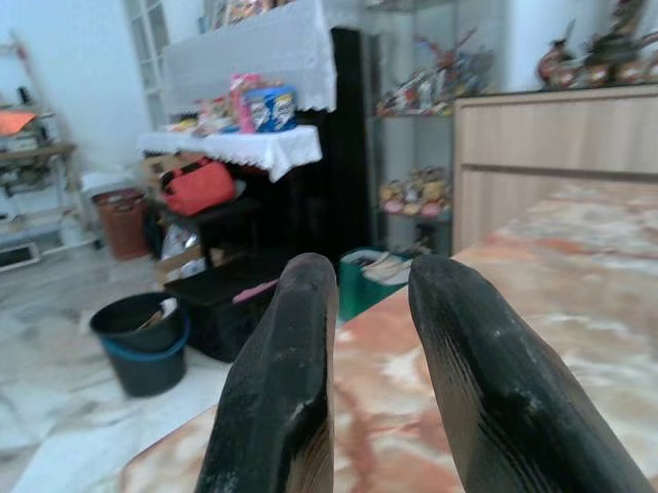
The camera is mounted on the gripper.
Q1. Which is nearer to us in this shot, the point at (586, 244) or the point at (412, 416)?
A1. the point at (412, 416)

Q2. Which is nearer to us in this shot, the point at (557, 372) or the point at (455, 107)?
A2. the point at (557, 372)

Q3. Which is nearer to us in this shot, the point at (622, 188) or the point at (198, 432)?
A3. the point at (198, 432)

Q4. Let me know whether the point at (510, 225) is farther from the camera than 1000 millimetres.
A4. no

